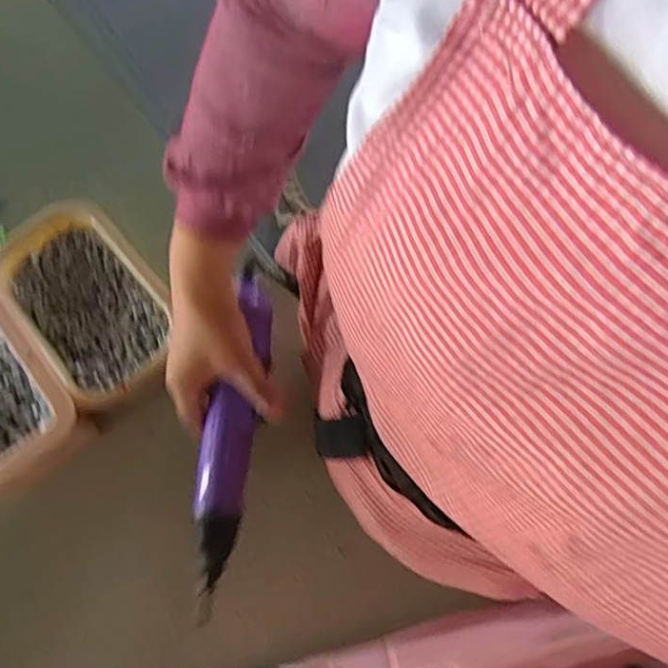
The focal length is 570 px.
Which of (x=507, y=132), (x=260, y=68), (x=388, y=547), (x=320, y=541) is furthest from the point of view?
(x=320, y=541)

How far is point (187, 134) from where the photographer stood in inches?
15.30

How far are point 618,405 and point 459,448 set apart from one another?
0.07 m

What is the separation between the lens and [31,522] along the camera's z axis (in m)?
0.56

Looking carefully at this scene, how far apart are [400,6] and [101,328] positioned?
464 millimetres

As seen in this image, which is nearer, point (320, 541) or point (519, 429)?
point (519, 429)

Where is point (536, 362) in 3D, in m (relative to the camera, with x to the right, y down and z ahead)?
(0.067, 0.009, 0.188)

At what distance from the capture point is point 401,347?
227 millimetres

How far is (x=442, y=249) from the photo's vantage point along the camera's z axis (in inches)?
7.81

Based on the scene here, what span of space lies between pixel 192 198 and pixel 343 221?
184mm

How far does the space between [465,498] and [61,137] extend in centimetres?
140.8

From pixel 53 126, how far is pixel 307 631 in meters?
1.26

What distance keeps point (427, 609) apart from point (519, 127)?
0.47m

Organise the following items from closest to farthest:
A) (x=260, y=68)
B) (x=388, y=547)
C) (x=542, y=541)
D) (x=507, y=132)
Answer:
1. (x=507, y=132)
2. (x=542, y=541)
3. (x=260, y=68)
4. (x=388, y=547)

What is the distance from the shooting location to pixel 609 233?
163mm

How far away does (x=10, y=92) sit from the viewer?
3.881 ft

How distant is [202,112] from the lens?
377mm

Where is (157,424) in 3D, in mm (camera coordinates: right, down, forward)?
(-180, 93, 586)

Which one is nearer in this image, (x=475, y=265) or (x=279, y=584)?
(x=475, y=265)

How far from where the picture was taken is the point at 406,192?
0.21 m

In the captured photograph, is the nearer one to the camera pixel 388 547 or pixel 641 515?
pixel 641 515

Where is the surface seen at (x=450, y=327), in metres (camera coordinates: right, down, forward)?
(0.041, -0.002, 0.203)

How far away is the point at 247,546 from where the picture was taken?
20.67 inches
